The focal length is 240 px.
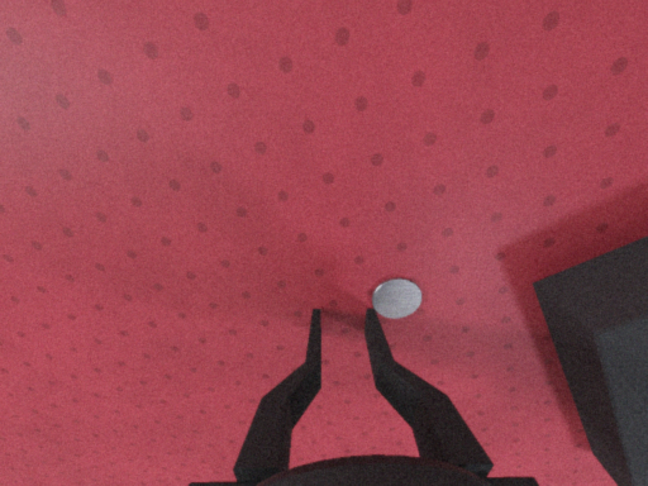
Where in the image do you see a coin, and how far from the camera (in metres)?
[396, 298], 0.114 metres

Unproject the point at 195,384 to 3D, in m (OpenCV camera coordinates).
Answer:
(-0.079, 0.087, 0.151)

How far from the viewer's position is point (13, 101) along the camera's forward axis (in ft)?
0.278

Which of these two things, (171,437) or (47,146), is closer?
(47,146)

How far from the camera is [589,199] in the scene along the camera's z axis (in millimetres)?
93

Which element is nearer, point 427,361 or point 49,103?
point 49,103

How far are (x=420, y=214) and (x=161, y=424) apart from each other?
0.723 feet

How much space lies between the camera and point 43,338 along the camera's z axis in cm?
13.7

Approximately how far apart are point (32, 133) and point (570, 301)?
21.2 cm

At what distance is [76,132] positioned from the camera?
88mm

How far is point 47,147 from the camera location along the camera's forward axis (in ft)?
0.299

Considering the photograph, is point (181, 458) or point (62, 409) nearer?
point (62, 409)

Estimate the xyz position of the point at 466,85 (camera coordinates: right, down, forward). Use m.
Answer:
(0.046, -0.051, 0.078)

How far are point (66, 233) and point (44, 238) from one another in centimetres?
1.1

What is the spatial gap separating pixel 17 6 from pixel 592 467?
0.387 m

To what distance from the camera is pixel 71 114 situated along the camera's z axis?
0.281ft

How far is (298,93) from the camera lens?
0.265 feet

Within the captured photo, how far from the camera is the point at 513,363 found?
0.133m
